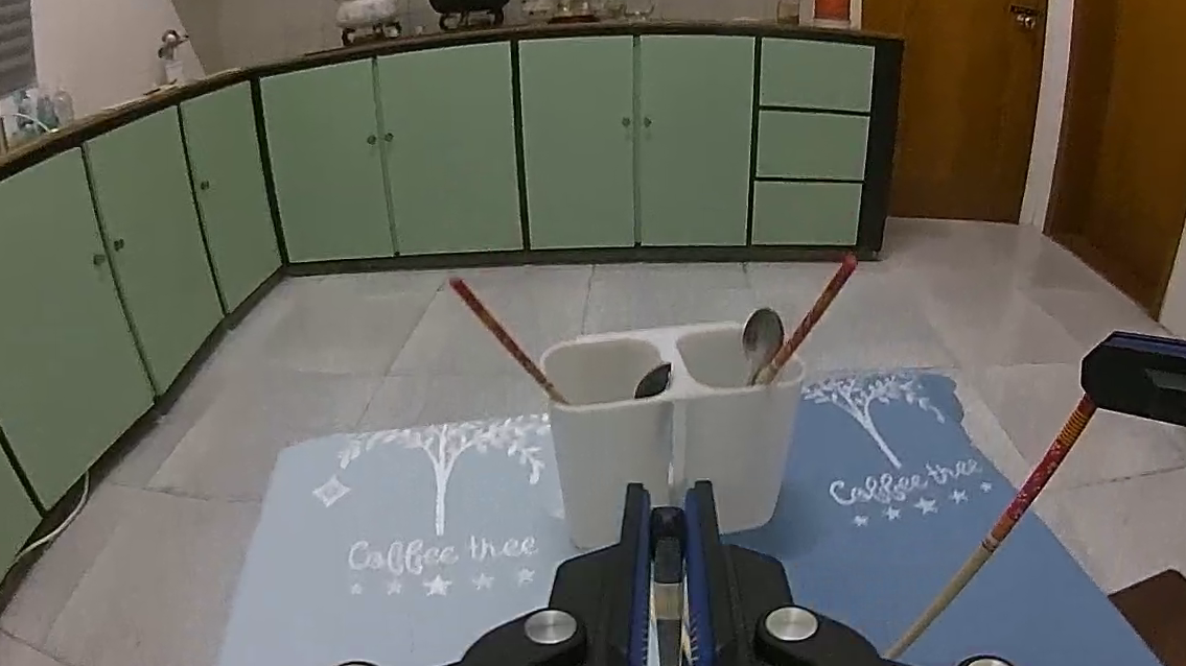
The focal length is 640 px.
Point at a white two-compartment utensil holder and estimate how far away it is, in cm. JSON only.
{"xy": [715, 428], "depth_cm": 36.5}
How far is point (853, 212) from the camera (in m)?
2.049
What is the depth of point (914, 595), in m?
0.360
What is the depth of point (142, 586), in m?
0.842
